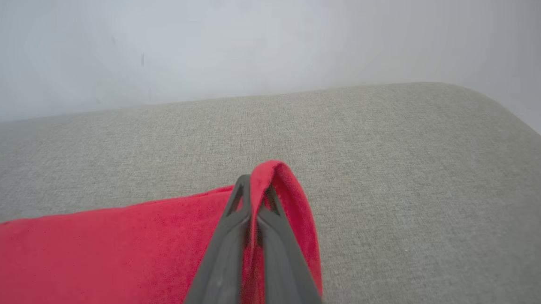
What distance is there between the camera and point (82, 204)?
16.5cm

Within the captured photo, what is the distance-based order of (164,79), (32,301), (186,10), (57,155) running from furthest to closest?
(164,79) > (186,10) > (57,155) > (32,301)

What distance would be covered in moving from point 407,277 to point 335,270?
0.041 meters

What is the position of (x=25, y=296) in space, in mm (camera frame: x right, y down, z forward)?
(-153, 89, 119)

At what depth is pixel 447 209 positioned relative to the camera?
157 millimetres

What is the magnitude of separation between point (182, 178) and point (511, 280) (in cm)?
22.7

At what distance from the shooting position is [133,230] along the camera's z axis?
146mm

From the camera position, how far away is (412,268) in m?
0.129

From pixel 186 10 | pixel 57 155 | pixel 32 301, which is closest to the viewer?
pixel 32 301

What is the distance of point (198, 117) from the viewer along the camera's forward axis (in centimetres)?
25.6

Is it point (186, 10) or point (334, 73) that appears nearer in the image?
point (186, 10)

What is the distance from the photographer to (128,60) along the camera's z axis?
373mm

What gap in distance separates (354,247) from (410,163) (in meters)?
0.096

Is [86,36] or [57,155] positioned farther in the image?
[86,36]

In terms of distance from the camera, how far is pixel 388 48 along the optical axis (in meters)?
0.394

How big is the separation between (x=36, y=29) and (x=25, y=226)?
344 millimetres

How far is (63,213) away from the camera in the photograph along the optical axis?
0.159m

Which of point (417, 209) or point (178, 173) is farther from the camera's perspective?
point (178, 173)

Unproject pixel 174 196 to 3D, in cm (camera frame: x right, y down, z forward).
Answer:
(-7.3, 3.4, 16.9)

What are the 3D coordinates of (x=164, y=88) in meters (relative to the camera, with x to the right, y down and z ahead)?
(-0.190, -0.113, 0.411)

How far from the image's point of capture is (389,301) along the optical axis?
117 millimetres

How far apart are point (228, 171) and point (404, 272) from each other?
0.453ft

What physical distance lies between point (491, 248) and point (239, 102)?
0.252 m
